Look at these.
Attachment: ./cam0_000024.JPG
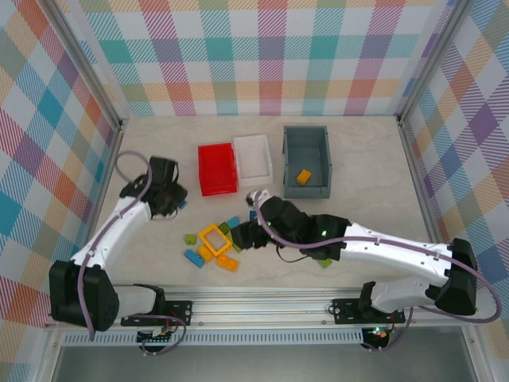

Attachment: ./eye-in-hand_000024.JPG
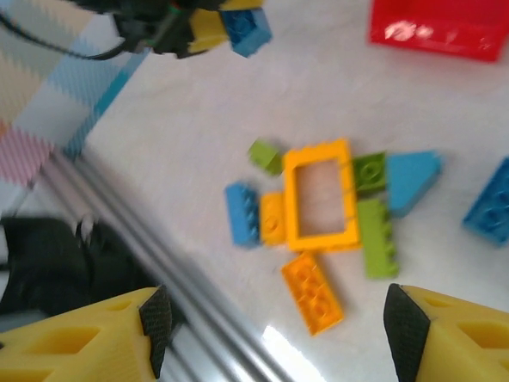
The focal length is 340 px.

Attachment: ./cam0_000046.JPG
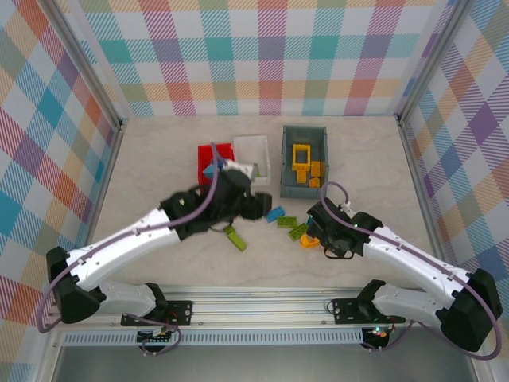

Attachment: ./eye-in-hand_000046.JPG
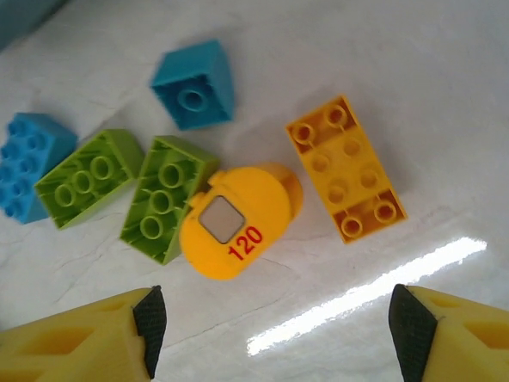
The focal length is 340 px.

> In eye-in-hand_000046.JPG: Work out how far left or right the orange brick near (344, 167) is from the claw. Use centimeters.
3.1 cm right
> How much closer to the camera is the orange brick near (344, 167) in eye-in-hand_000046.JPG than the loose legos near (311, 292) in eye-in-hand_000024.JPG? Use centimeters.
14.2 cm
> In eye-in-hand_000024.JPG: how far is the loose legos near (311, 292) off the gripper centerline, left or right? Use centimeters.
3.3 cm right
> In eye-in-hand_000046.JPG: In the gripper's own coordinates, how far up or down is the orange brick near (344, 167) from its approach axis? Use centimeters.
0.9 cm up
